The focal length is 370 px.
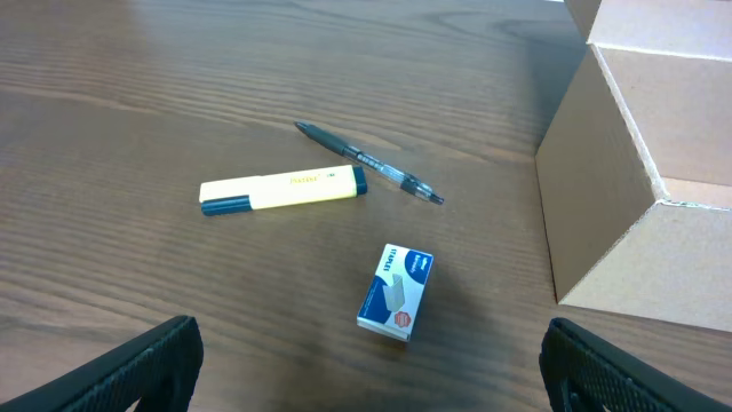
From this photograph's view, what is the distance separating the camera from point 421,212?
269 millimetres

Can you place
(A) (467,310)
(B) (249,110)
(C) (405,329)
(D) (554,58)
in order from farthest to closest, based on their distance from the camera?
(D) (554,58) → (B) (249,110) → (A) (467,310) → (C) (405,329)

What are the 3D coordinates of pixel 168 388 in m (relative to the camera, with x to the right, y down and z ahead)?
(-0.045, 0.041, 0.083)

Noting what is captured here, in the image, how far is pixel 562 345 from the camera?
0.285 ft

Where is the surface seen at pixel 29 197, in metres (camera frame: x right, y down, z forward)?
(-0.249, -0.007, 0.269)

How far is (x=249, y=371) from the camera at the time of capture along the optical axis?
0.200 m

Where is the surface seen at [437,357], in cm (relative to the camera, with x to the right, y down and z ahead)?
(3.8, 8.4, 20.6)

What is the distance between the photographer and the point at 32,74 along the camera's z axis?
36.5cm

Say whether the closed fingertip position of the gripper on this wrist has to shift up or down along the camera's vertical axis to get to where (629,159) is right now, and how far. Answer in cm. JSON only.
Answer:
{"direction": "up", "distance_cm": 5.5}

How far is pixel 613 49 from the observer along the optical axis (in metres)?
0.231

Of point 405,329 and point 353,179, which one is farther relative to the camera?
point 353,179

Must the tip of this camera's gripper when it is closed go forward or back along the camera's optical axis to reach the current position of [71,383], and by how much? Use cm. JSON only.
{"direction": "back", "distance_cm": 3.5}

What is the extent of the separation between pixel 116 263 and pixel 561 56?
18.24 inches

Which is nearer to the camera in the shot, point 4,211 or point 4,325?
point 4,325

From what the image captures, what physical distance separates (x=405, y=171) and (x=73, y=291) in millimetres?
235

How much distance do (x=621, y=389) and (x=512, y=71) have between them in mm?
384

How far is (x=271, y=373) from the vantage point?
199 mm

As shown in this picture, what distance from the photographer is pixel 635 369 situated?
2.65 inches

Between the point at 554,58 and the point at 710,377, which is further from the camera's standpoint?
the point at 554,58

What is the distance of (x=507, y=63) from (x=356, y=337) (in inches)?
13.20

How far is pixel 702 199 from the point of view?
0.925 ft

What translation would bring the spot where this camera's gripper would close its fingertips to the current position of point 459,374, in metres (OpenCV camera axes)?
(0.050, 0.058, 0.106)

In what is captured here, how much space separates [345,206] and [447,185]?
80 mm

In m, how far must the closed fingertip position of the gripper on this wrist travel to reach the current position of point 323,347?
0.124

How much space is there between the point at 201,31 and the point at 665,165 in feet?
1.576

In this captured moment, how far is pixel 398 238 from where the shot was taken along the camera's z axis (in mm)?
255

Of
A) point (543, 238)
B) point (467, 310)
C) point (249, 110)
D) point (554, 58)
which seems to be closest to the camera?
point (467, 310)
